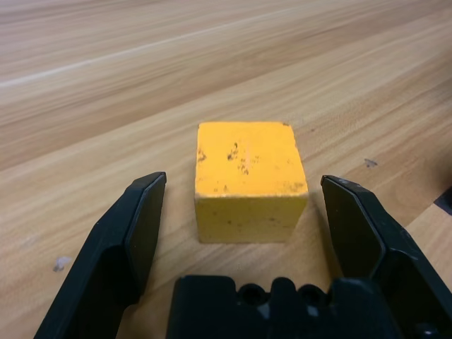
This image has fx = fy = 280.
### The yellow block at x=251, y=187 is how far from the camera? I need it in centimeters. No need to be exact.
approx. 9 cm

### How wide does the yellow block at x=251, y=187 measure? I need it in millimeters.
approx. 37 mm

